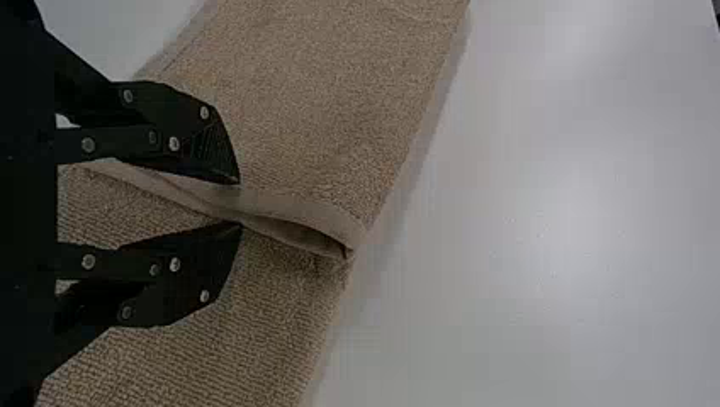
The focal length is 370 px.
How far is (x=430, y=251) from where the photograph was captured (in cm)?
24.6

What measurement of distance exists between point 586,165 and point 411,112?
0.528 ft

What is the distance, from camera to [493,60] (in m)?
0.348

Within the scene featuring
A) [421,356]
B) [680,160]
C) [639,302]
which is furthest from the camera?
[680,160]

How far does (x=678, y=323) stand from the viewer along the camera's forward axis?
0.865 ft

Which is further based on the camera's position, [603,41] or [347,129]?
[603,41]

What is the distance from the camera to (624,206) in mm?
304

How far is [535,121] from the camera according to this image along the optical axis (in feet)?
1.066

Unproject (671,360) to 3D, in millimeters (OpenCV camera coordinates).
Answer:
(208, 108, 249)

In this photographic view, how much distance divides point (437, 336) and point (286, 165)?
143mm

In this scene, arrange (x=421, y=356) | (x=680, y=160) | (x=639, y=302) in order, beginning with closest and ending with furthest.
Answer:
(x=421, y=356) → (x=639, y=302) → (x=680, y=160)

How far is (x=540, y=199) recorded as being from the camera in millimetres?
288

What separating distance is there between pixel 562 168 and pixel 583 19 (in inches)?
8.92

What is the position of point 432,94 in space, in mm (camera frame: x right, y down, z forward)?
(56, -90, 308)

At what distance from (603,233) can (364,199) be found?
19.5 cm

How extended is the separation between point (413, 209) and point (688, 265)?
9.05 inches

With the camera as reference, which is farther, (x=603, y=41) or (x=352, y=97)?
(x=603, y=41)

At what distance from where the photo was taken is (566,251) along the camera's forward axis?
27.1 cm

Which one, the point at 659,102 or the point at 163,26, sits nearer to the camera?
the point at 163,26

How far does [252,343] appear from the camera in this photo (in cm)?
20.7

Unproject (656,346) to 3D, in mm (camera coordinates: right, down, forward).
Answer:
(200, 100, 252)

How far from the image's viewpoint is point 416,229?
0.825ft

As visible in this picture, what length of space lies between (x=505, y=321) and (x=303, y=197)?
151mm
